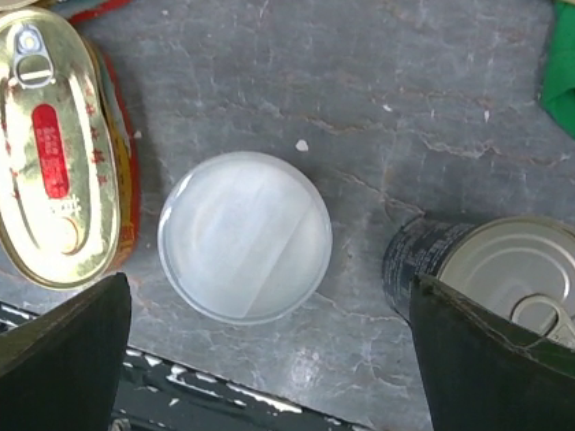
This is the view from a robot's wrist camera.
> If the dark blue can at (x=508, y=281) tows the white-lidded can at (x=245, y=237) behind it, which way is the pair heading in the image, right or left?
right
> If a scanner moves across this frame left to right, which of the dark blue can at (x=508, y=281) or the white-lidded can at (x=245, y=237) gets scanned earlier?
the white-lidded can
